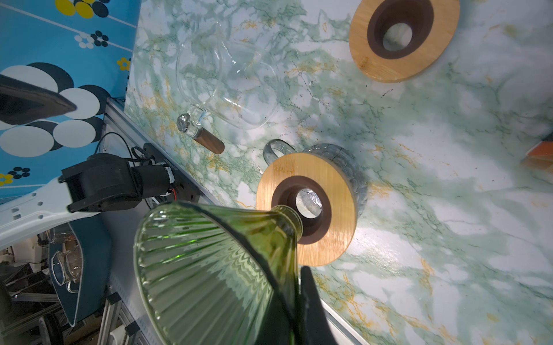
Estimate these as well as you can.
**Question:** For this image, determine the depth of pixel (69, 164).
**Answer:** Roughly 543 mm from the viewpoint.

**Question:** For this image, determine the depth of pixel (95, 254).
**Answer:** Roughly 529 mm from the viewpoint.

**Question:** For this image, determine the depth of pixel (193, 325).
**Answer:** Roughly 111 mm from the viewpoint.

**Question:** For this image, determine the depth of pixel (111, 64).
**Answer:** Roughly 502 mm from the viewpoint.

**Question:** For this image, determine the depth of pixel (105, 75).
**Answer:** Roughly 504 mm from the viewpoint.

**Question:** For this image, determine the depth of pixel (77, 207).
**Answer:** Roughly 292 mm from the viewpoint.

